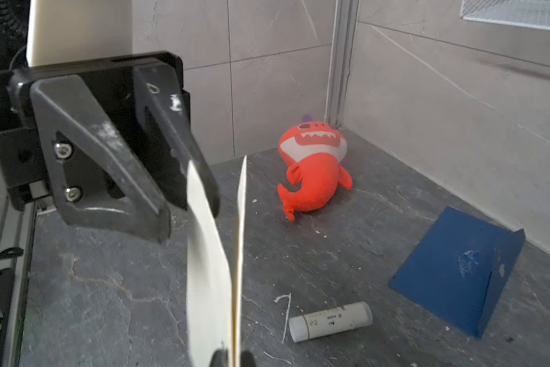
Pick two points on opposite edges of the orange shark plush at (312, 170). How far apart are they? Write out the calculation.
Real span ~ 16.4 cm
Endpoints: (306, 121), (318, 208)
Span in pixels = sqrt((318 - 306)**2 + (208 - 121)**2) = 88 px
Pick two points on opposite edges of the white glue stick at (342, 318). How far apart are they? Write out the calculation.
Real span ~ 10.0 cm
Endpoints: (290, 331), (371, 312)
Span in pixels = sqrt((371 - 290)**2 + (331 - 312)**2) = 83 px
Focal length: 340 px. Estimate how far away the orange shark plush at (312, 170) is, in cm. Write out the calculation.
Distance from the camera = focal length * real span / span in pixels = 340 * 16.4 / 88 = 63.4 cm
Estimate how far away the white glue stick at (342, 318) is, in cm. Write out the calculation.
Distance from the camera = focal length * real span / span in pixels = 340 * 10.0 / 83 = 41.0 cm
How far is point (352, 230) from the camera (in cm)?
55.1
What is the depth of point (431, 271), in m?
0.48
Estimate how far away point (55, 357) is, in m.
0.41
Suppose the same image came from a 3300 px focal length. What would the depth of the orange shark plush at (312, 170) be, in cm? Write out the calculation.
Distance from the camera = focal length * real span / span in pixels = 3300 * 16.4 / 88 = 615.0 cm
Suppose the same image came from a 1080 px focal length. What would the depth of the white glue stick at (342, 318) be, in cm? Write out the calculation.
Distance from the camera = focal length * real span / span in pixels = 1080 * 10.0 / 83 = 130.1 cm
